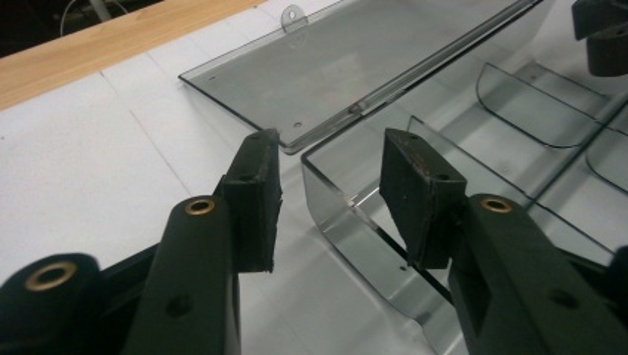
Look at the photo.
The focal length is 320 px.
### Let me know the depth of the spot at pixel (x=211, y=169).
16.1cm

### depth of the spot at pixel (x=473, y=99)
18.0cm

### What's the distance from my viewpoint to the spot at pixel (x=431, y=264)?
8.2cm

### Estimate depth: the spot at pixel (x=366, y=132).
13.1cm

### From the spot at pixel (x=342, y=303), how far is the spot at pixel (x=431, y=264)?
5.3cm

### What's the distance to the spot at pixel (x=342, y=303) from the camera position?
12.4cm

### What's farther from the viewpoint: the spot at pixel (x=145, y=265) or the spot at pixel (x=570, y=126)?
the spot at pixel (x=570, y=126)

